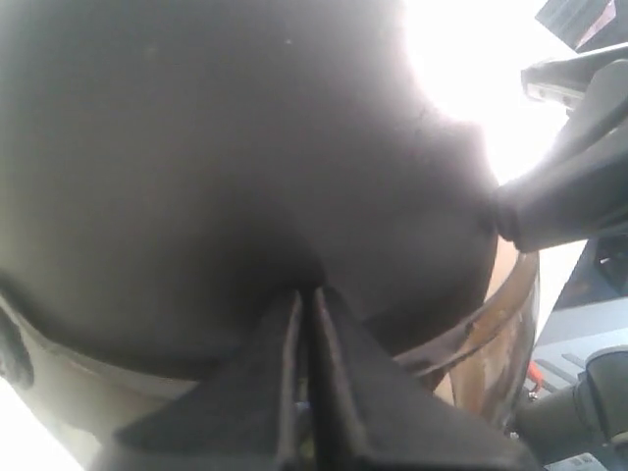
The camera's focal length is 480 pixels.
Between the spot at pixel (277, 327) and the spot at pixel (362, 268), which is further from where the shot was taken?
The spot at pixel (362, 268), I'd say.
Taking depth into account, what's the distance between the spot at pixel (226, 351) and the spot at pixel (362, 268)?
Roughly 4.1cm in a straight line.
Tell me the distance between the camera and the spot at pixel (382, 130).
Approximately 11.7cm.
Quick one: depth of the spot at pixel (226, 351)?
The depth is 12.5cm.
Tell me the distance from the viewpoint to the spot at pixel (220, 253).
11.7cm or so.
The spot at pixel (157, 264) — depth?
Looks like 11.7cm.
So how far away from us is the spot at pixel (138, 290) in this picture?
It's about 11.8cm away.
